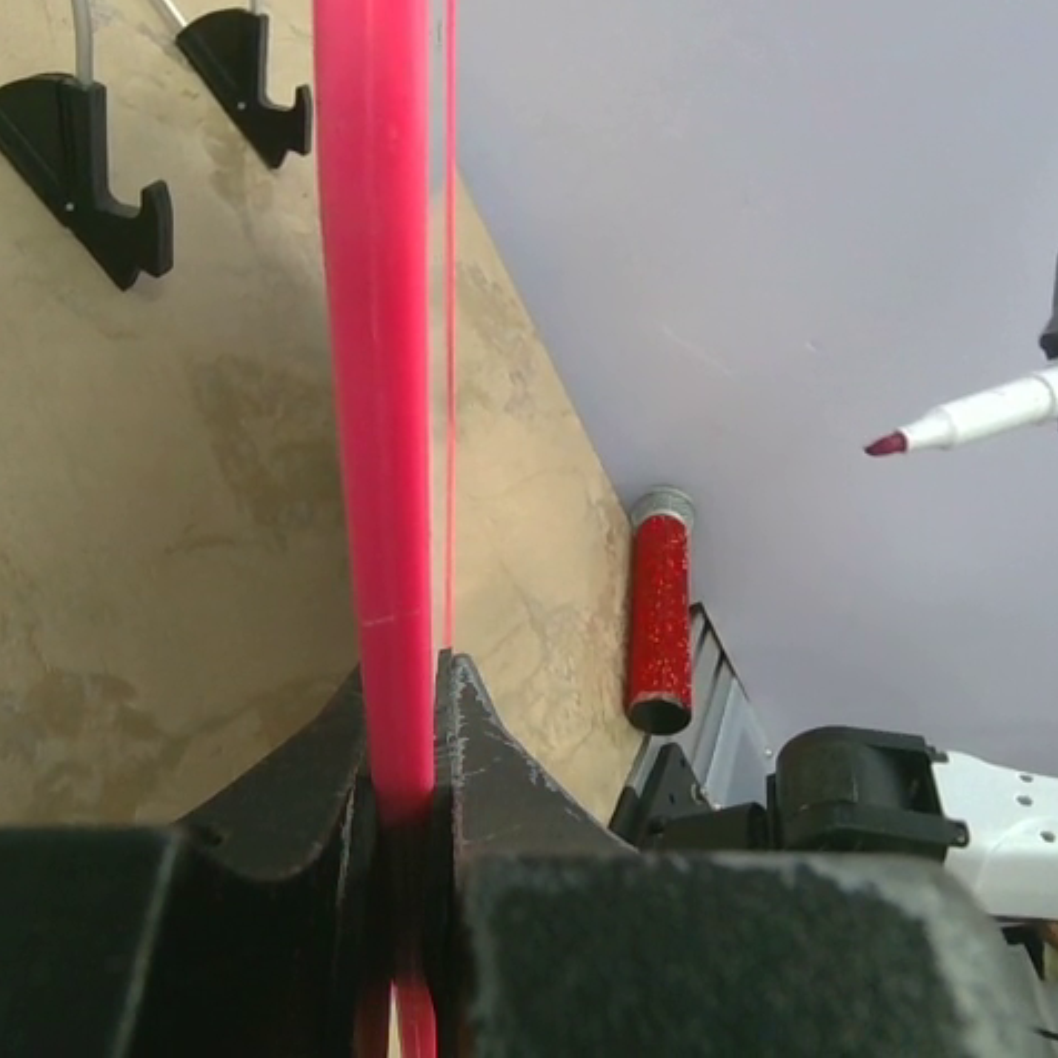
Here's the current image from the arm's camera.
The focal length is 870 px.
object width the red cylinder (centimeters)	3.8
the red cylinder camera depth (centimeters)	61.2
